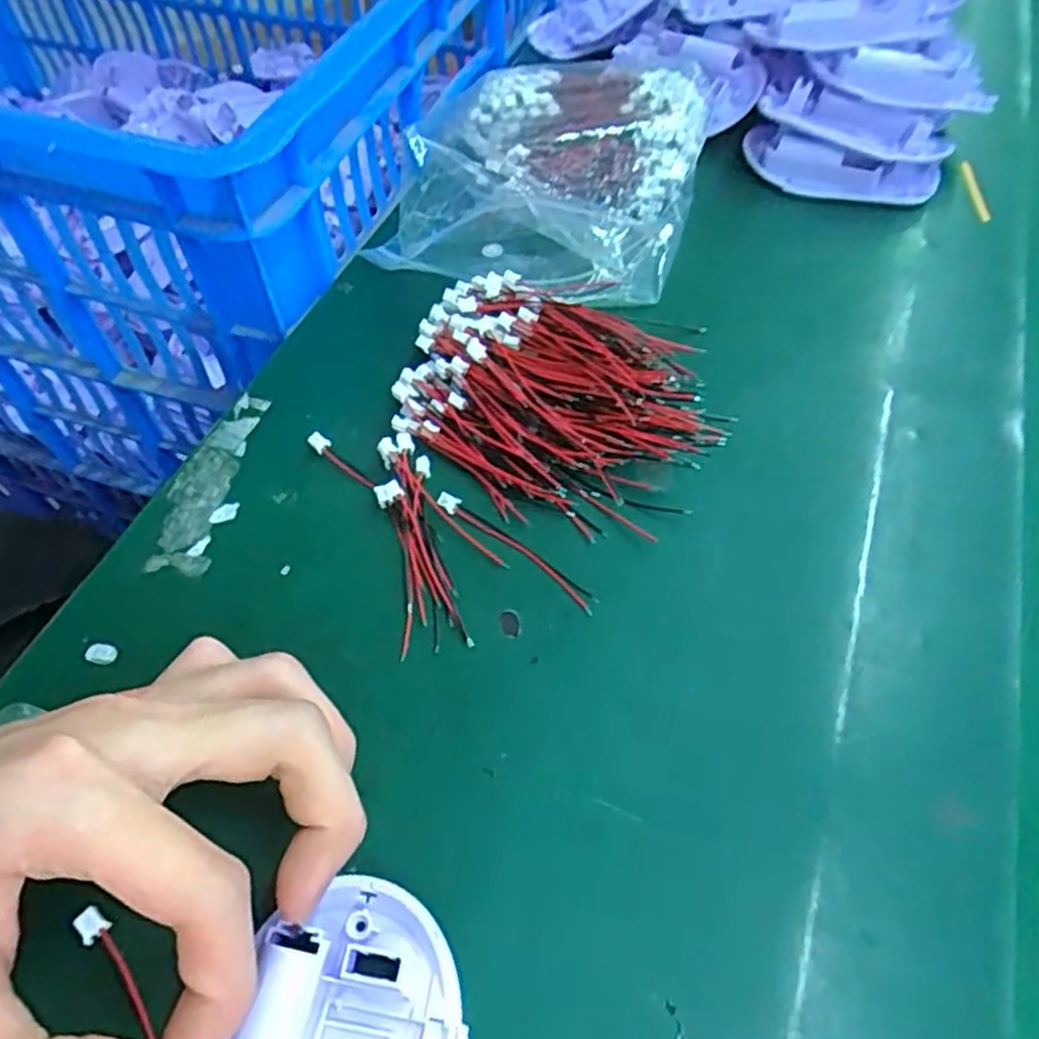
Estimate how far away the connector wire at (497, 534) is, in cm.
26.8
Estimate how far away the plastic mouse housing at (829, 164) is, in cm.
39.2
